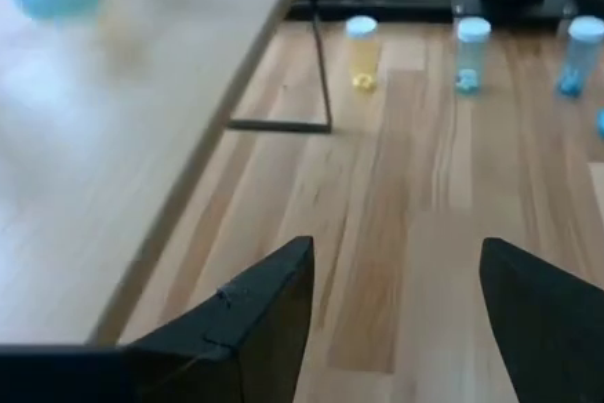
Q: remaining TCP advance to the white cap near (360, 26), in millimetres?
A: Approximately 304 millimetres.
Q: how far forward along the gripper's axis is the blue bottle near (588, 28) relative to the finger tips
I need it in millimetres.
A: That'd be 280 millimetres.
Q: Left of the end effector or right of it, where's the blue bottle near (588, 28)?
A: Confirmed: right.
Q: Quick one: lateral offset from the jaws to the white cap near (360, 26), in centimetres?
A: From here, 1.6 centimetres left.
